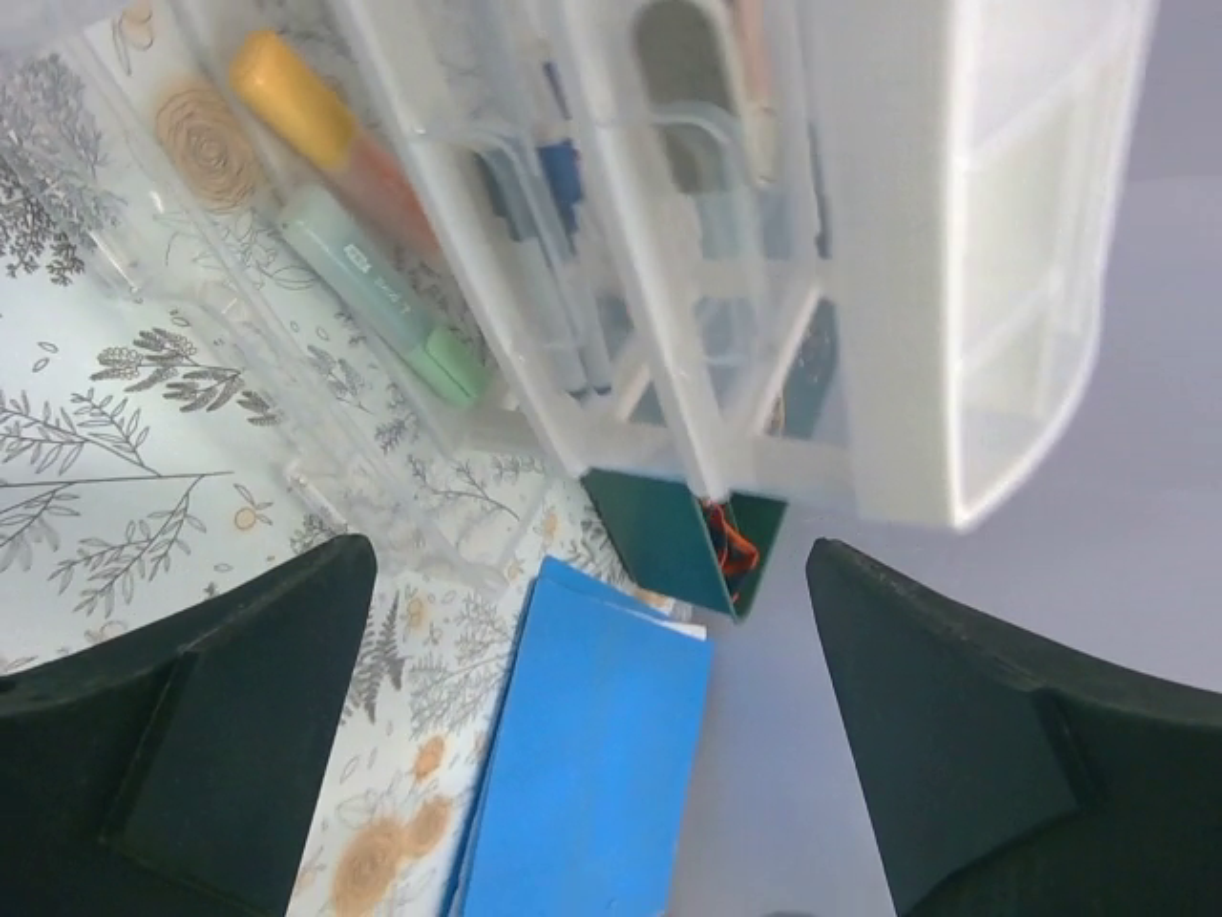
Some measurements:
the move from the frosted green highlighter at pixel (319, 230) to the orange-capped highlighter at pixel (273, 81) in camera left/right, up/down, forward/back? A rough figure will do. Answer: Left by 4 mm; up by 38 mm; back by 28 mm
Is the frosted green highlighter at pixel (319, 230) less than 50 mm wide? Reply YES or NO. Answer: YES
